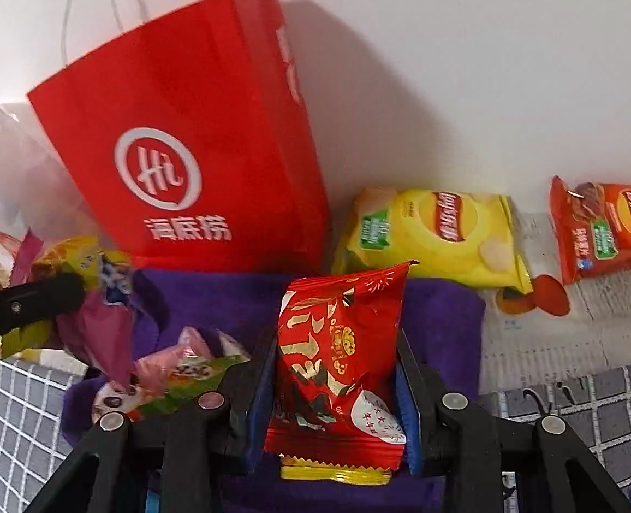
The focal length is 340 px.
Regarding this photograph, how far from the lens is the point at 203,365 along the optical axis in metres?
0.246

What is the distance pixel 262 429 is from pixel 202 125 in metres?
0.199

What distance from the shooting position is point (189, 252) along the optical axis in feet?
1.045

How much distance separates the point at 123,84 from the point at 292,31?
0.497 ft

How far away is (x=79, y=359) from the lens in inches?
5.64

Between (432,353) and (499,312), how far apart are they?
0.088m

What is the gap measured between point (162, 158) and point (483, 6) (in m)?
0.299

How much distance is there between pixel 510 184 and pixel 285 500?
38.0 cm

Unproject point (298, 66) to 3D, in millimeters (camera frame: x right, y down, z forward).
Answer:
(-18, -174, 274)

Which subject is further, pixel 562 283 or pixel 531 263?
pixel 531 263

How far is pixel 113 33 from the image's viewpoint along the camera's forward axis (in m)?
0.242

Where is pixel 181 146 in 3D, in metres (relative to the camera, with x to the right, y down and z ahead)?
(-0.101, -0.081, 0.228)

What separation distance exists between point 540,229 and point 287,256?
29.1 centimetres

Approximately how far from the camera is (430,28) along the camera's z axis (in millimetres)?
230

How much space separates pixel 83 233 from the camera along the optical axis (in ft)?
1.076

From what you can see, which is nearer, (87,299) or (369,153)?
(87,299)

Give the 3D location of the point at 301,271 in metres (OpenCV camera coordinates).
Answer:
(-0.013, 0.014, 0.309)

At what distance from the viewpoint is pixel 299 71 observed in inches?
10.93

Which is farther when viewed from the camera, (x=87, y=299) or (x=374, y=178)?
(x=374, y=178)

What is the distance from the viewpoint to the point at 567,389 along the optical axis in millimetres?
197

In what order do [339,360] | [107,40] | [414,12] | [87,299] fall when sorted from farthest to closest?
[107,40] → [414,12] → [87,299] → [339,360]

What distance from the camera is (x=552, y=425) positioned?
59 millimetres

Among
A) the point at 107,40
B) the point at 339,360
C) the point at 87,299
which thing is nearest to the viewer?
the point at 339,360
